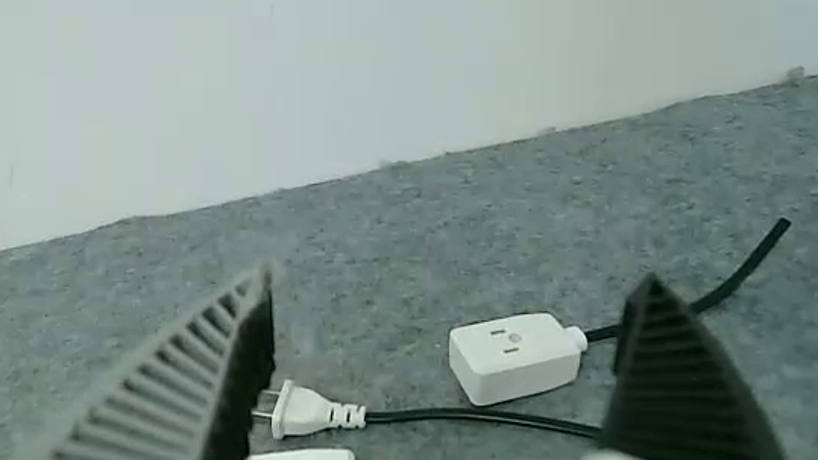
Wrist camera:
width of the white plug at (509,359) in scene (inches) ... 1.3
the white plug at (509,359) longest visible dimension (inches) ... 2.3
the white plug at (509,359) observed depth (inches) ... 11.2
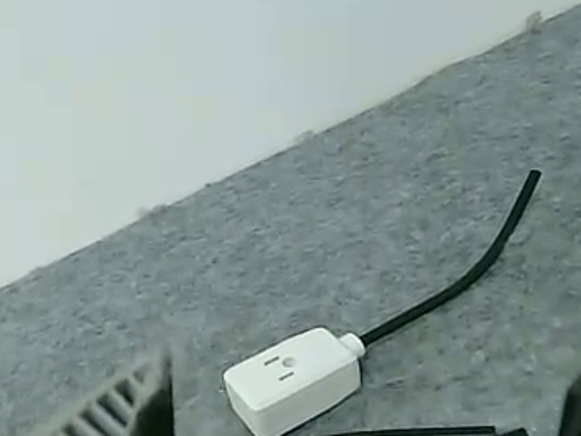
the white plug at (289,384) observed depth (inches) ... 11.5
